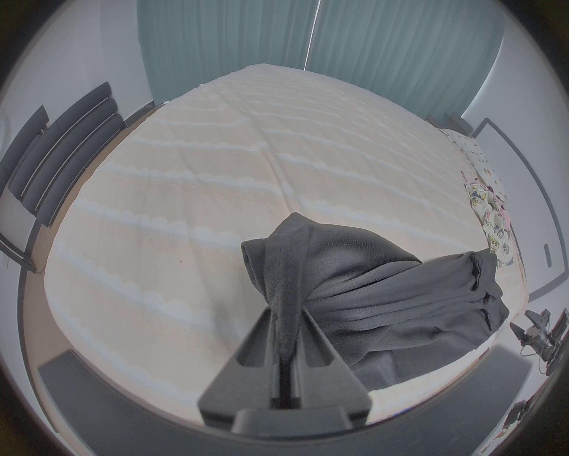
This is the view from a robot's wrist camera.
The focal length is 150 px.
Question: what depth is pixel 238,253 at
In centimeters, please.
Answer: 14 cm

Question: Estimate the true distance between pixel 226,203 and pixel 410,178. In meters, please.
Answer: 0.35 m

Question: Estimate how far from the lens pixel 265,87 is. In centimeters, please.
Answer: 40 cm

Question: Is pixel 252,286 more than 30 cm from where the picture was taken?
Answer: no

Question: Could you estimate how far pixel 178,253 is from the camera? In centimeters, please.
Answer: 13 cm

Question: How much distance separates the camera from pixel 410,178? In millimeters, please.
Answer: 260 mm

